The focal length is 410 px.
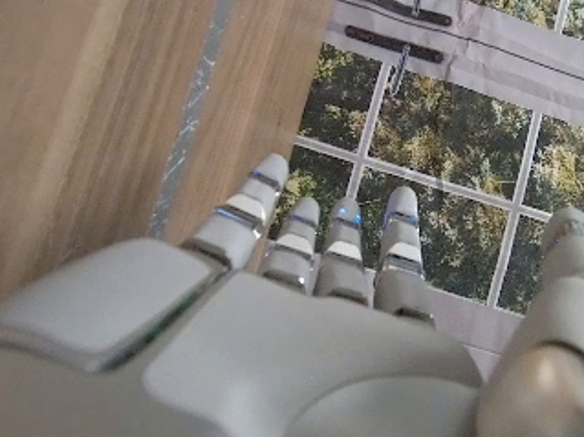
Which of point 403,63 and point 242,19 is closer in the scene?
point 242,19

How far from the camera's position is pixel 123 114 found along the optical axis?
19.5 centimetres

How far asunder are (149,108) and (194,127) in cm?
4.7

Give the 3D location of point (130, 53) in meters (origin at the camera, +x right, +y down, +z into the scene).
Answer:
(-0.061, -0.062, 0.187)

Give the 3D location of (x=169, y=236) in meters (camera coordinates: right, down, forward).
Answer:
(-0.066, 0.009, 0.266)

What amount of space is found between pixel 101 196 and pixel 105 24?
0.209 ft

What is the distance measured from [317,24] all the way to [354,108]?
3.80 inches

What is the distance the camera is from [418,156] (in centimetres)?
47.6

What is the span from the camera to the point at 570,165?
17.11 inches

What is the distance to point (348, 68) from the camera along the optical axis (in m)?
0.496

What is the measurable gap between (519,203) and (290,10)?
0.327 m

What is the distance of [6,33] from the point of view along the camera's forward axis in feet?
0.452

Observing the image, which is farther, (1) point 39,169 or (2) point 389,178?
(2) point 389,178

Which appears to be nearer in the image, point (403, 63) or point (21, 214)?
point (21, 214)

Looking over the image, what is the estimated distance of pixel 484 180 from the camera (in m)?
0.457

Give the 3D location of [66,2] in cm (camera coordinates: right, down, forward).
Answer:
(-6.7, -6.4, 15.2)

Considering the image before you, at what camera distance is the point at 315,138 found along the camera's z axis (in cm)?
50.3

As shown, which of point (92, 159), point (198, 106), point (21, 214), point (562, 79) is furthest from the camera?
point (562, 79)

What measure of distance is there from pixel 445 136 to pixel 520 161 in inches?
3.91

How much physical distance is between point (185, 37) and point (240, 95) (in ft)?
0.283

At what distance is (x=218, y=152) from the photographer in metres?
0.301

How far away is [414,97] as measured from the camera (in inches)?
18.80

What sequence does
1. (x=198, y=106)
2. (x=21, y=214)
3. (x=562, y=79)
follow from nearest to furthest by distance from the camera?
(x=21, y=214)
(x=198, y=106)
(x=562, y=79)
